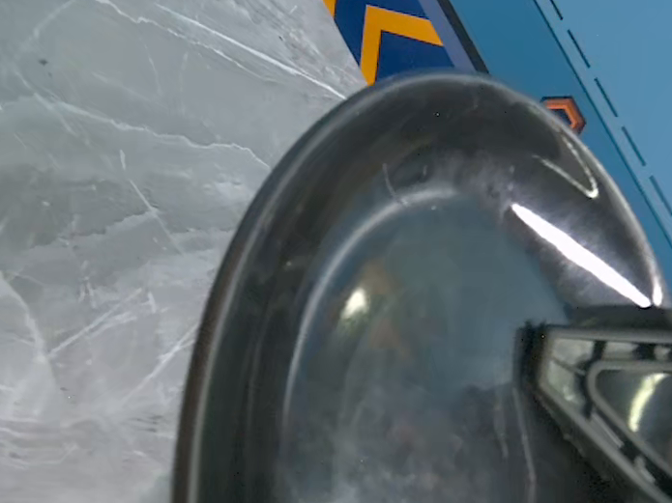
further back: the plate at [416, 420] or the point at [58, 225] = The point at [58, 225].
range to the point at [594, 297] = 17.7 cm.
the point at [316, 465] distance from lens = 10.8 cm.
